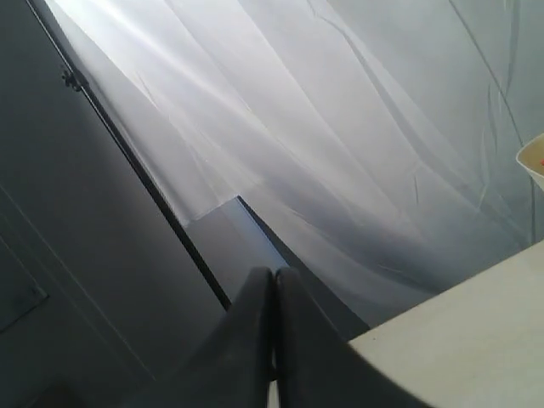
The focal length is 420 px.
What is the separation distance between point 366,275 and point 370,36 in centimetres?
52.6

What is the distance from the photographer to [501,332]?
0.512 meters

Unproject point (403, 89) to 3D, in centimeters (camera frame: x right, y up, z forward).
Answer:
(24.2, 17.4, 76.9)

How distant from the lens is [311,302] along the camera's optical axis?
0.309 ft

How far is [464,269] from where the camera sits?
852mm

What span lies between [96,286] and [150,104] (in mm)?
669

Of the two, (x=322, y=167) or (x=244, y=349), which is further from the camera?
(x=322, y=167)

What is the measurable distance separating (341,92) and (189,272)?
0.676m

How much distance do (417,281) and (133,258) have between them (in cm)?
78.3

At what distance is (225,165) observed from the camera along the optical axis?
94.8 cm

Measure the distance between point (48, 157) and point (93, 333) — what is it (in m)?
0.573

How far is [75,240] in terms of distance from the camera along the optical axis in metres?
1.258

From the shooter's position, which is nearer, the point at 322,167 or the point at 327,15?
the point at 327,15

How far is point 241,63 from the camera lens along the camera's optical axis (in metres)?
0.827

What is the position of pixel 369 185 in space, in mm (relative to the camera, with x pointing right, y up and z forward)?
(198, -2, 844)

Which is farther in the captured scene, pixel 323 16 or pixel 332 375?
pixel 323 16

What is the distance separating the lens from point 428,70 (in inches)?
29.52

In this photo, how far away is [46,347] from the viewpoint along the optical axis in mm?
1376

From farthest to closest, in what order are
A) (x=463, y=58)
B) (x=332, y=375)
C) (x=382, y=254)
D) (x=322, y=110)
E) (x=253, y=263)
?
(x=253, y=263) → (x=382, y=254) → (x=322, y=110) → (x=463, y=58) → (x=332, y=375)

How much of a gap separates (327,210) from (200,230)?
40.3 centimetres

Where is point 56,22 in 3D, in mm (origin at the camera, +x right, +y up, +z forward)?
(-474, 358, 935)

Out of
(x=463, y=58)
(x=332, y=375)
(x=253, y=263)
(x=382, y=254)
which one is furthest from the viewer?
(x=253, y=263)

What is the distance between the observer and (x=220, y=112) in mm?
878
